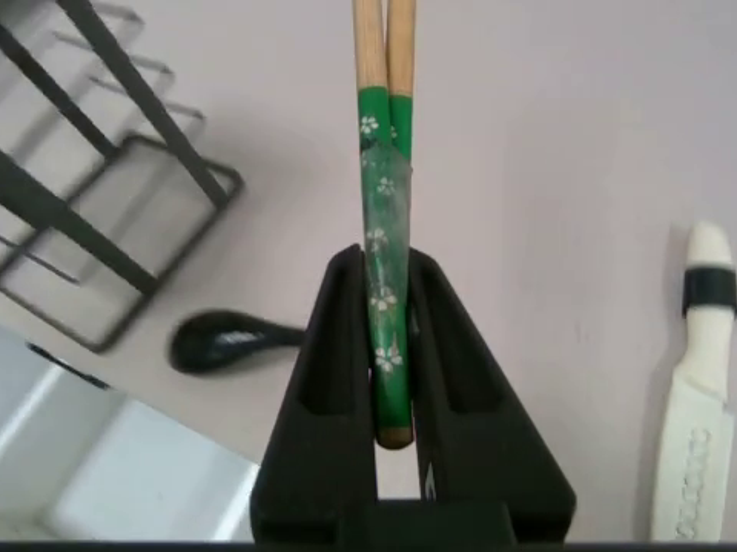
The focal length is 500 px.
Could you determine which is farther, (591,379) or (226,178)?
(226,178)

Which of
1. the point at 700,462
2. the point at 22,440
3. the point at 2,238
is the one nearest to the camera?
the point at 700,462

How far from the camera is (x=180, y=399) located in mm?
277

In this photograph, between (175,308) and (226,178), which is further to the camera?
(226,178)

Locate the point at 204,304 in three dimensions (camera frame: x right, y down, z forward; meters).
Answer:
(-0.102, 0.018, 0.308)

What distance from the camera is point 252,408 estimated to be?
26.9 centimetres

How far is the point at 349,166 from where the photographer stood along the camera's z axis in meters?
0.358

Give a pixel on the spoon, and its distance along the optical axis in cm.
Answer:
(235, 341), 26.7 cm

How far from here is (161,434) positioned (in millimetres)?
686

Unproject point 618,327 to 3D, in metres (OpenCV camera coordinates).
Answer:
(0.133, 0.028, 0.274)

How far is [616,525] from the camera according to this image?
0.738ft

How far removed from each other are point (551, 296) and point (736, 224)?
0.395ft

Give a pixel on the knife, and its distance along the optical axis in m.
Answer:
[697, 430], 0.236 m

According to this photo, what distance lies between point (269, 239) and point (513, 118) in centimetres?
19.6

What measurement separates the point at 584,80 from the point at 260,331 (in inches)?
12.01

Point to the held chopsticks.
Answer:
(381,154)

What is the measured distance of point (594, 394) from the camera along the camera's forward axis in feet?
0.840

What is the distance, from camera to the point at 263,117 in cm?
39.7

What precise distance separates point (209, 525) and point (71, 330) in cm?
42.3

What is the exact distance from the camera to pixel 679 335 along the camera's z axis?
26.9cm
